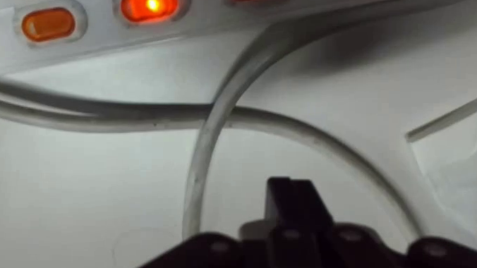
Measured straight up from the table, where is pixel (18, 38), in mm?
about 38 millimetres
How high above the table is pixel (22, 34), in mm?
about 38 millimetres
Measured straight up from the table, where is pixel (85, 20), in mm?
about 39 millimetres
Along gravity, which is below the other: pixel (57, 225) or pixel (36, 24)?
pixel (57, 225)
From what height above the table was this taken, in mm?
about 245 millimetres
